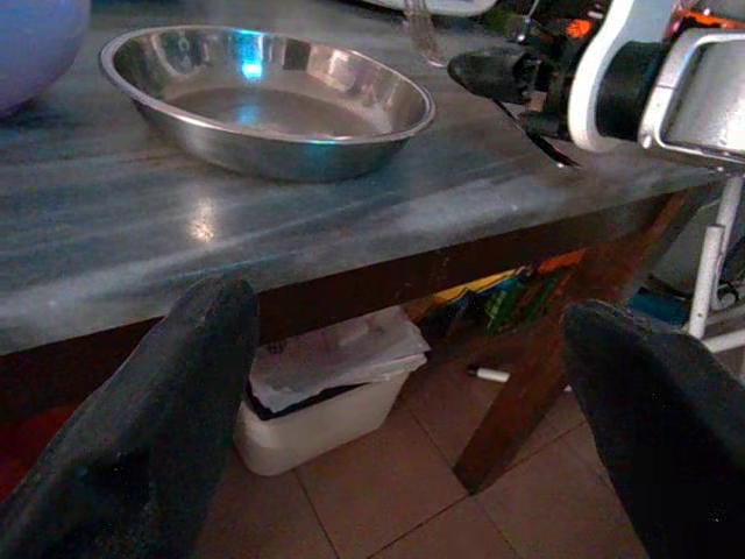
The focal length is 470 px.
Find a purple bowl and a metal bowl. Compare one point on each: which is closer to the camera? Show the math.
Purple bowl: pixel (42, 32), depth ≈ 18.0 cm
Metal bowl: pixel (262, 104), depth ≈ 26.5 cm
Depths: 18.0 < 26.5
Answer: purple bowl
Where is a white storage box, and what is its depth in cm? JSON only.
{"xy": [275, 445], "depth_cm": 75.3}
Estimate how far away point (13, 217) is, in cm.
15.9
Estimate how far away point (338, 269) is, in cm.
20.0
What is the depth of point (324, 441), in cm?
84.7
